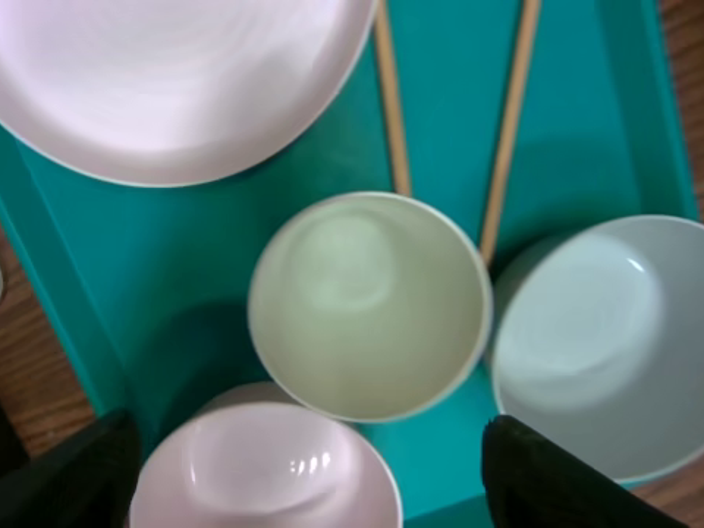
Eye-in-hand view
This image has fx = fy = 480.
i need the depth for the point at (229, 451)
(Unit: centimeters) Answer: roughly 24.5 centimeters
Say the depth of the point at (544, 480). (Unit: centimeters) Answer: roughly 7.4 centimeters
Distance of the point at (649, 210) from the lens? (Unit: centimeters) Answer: roughly 24.5 centimeters
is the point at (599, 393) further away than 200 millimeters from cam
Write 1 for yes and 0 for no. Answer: 1
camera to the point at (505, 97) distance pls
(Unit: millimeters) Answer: roughly 226 millimeters
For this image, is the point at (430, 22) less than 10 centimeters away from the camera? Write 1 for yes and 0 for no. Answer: 0
